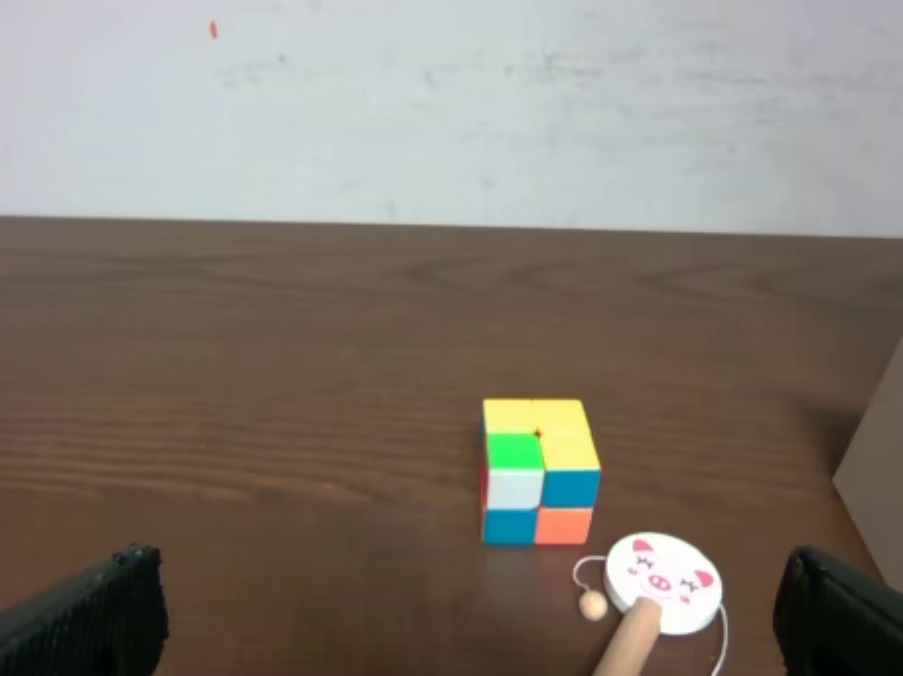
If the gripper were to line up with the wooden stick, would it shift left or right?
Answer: right
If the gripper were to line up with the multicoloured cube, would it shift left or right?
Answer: right
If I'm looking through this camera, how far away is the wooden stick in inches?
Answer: 10
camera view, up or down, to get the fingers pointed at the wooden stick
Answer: down
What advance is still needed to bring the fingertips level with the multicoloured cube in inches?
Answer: 6
